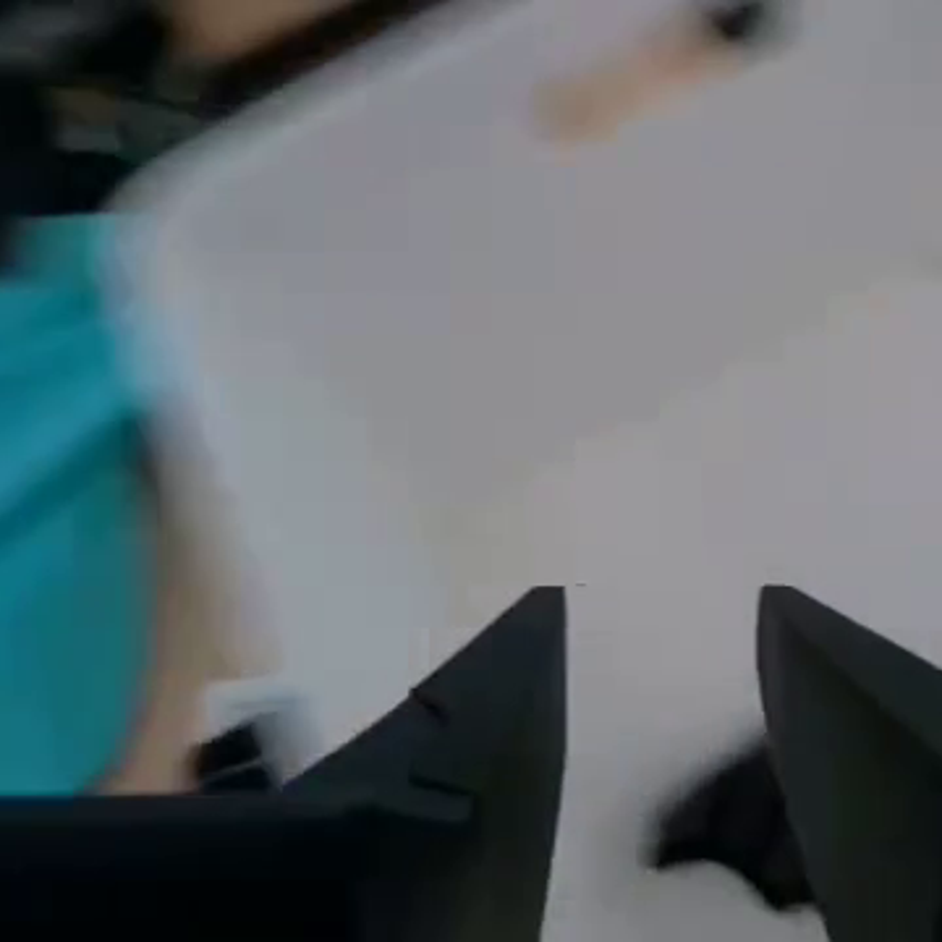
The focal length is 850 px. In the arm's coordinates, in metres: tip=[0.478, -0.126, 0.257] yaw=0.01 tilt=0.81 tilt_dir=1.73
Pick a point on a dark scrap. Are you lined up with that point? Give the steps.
Dark scrap: pixel (728, 825)
Going straight down, the gripper lands at: (704, 788)
Gap right in the picture ~ 0.009 m
Gap up in the picture ~ -0.013 m
Picture right, in the arm's axes = (cos(yaw), sin(yaw)) = (cos(0.01), sin(0.01)) = (1.000, 0.010)
Picture up, in the arm's axes = (-sin(yaw), cos(yaw)) = (-0.010, 1.000)
Move = gap right * picture right + gap up * picture up = 0.009 * (1.000, 0.010) + (-0.013) * (-0.010, 1.000) = (0.009, -0.013) m
Goal = tip + move = (0.478, -0.126) + (0.009, -0.013) = (0.487, -0.139) m
Length of the move = sqrt(0.009**2 + (-0.013)**2) = 0.016 m
Lined up (within 0.02 m)? 0.016 < 0.02, so yes
